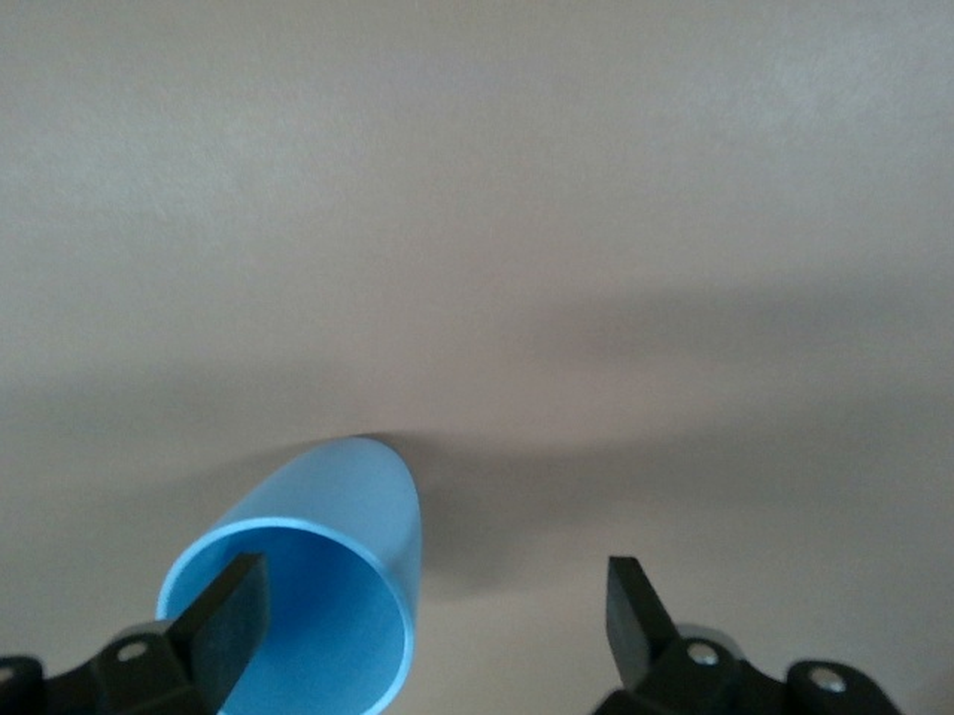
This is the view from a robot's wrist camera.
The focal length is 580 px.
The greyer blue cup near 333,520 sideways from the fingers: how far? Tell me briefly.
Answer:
Maybe 3.3 centimetres to the left.
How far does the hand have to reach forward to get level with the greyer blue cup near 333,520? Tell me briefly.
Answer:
Around 0.9 centimetres forward.
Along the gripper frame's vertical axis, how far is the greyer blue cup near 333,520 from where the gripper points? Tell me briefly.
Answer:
Looks like 1.1 centimetres up.
